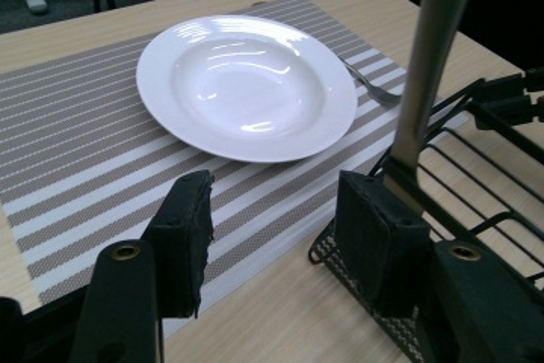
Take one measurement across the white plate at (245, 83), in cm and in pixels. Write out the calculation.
Physical size ≈ 20.5 cm
Edge pixels: (140, 61), (354, 115)
Size in pixels = √((354 − 140)² + (115 − 61)²) = 221 px
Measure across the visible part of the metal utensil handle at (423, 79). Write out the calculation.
Physical size ≈ 1.1 cm
Edge pixels: (407, 74), (439, 84)
Size in pixels = √((439 − 407)² + (84 − 74)²) = 34 px
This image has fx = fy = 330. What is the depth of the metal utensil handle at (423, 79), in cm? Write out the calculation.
Distance from the camera = focal length × physical size ÷ size in pixels = 330 × 1.1 ÷ 34 = 10.7 cm
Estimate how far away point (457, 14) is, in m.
0.100
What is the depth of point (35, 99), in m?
0.307
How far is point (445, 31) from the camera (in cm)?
10.3
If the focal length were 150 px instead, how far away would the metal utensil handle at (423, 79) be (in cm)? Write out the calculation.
Distance from the camera = focal length × physical size ÷ size in pixels = 150 × 1.1 ÷ 34 = 4.9 cm
